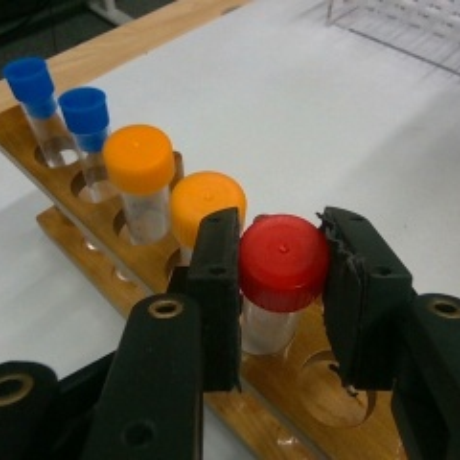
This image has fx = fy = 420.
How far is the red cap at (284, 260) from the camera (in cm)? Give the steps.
Real size ≈ 2.0 cm
Edge pixels: (284, 215), (284, 311)
Apparent size = 311 − 215 = 96 px
Depth = focal length × real size / apparent size = 420 × 2.0 / 96 = 8.8 cm
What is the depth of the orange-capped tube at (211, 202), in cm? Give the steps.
Real size ≈ 1.9 cm
Edge pixels: (173, 229), (238, 185)
Apparent size = √((238 − 173)² + (229 − 185)²) = 78 px
Depth = focal length × real size / apparent size = 420 × 1.9 / 78 = 10.2 cm
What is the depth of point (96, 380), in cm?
6.9
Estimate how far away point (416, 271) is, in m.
0.245
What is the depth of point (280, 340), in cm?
11.1
